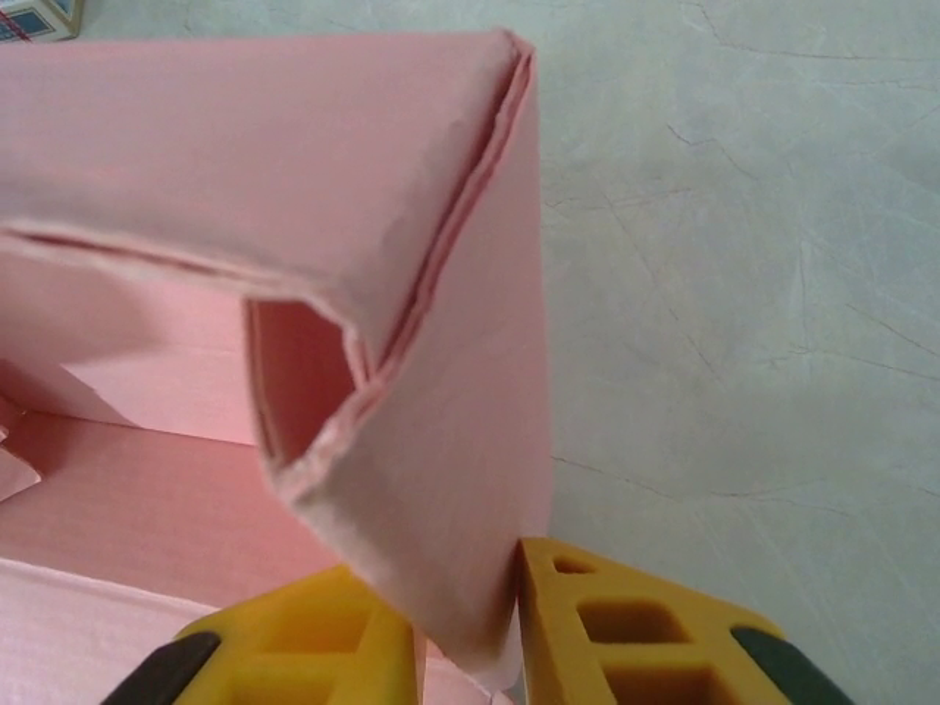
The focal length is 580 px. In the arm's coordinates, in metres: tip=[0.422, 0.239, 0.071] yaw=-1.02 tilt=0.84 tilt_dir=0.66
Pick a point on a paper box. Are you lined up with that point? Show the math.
Paper box: pixel (269, 243)
Where the gripper would land if it went straight down: (472, 572)
Gap right in the picture ≈ -0.011 m
Gap up in the picture ≈ 0.027 m
Picture right, in the arm's axes = (cos(yaw), sin(yaw)) = (cos(-1.02), sin(-1.02)) = (0.523, -0.852)
Picture up, in the arm's axes = (-sin(yaw), cos(yaw)) = (0.852, 0.523)
Move = gap right × picture right + gap up × picture up = -0.011 × (0.523, -0.852) + 0.027 × (0.852, 0.523) = (0.017, 0.023) m
New position = tip + move = (0.422, 0.239) + (0.017, 0.023) = (0.439, 0.262) m
Length of the move = √(0.017² + 0.023²) = 0.029 m
Lined up (within 0.02 m)? 0.029 ≥ 0.02, so no
